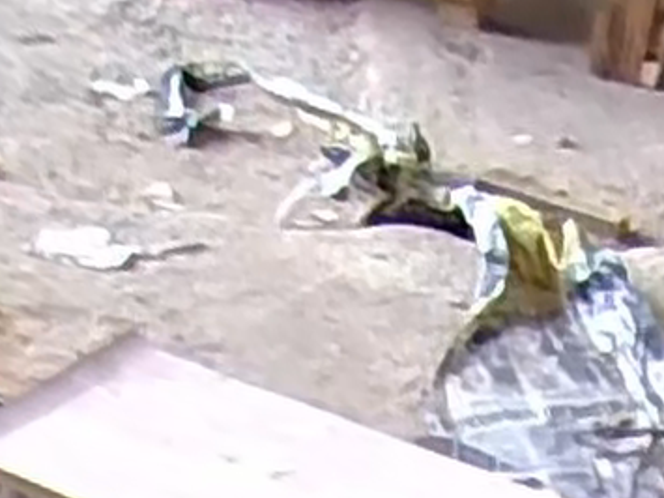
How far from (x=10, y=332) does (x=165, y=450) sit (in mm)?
202

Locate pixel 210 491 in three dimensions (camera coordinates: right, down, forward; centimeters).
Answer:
(-6.7, 13.4, 81.8)

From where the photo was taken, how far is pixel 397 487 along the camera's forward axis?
851 mm

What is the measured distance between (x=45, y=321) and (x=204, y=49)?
50.4 cm

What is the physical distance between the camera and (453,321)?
3.374 feet

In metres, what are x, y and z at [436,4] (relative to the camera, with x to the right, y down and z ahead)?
(0.107, -0.246, 1.516)

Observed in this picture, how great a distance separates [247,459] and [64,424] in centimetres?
10.8

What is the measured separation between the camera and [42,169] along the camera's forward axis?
124.8 centimetres

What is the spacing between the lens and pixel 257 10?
154.2cm

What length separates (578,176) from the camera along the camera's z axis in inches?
51.37

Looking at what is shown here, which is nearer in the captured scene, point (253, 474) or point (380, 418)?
point (253, 474)

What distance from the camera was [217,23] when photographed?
1494mm

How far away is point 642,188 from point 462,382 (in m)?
0.385

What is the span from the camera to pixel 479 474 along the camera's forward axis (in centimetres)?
89.0

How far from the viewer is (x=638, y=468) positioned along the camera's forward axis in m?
0.913

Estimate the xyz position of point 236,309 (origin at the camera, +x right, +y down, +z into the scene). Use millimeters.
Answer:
(-66, 43, 1033)

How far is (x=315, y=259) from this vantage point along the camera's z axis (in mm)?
1091

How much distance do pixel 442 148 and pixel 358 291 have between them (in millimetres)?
281

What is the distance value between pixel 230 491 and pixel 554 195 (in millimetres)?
542
